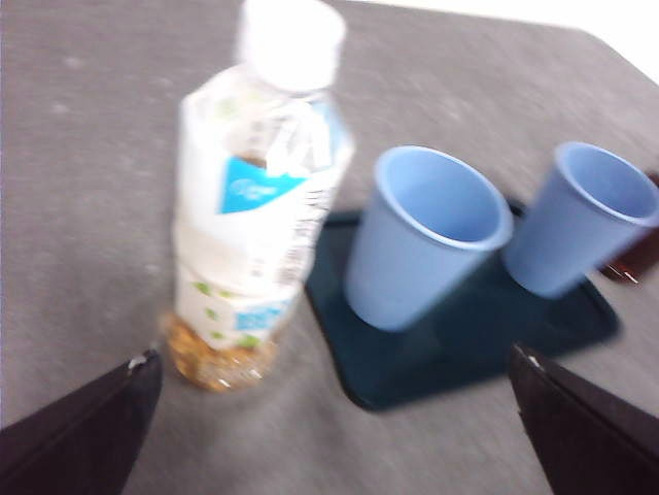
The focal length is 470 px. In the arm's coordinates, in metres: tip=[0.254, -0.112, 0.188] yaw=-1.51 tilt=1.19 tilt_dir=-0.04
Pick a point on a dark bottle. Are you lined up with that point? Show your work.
Dark bottle: pixel (639, 258)
Spot straight below the gripper: below the image
Error right in the image: about 0.317 m
Error up in the image: about 0.240 m
Image right, in the arm's axes = (cos(yaw), sin(yaw)) = (cos(-1.51), sin(-1.51)) = (0.061, -0.998)
Image up, in the arm's axes = (-sin(yaw), cos(yaw)) = (0.998, 0.061)
Move = error right * image right + error up * image up = 0.317 * (0.061, -0.998) + 0.240 * (0.998, 0.061) = (0.259, -0.302) m
Target = tip + move = (0.254, -0.112) + (0.259, -0.302) = (0.513, -0.414) m
Length of the move = sqrt(0.259^2 + (-0.302)^2) = 0.398 m
Lined up (within 0.02 m)? 0.398 >= 0.02, so no
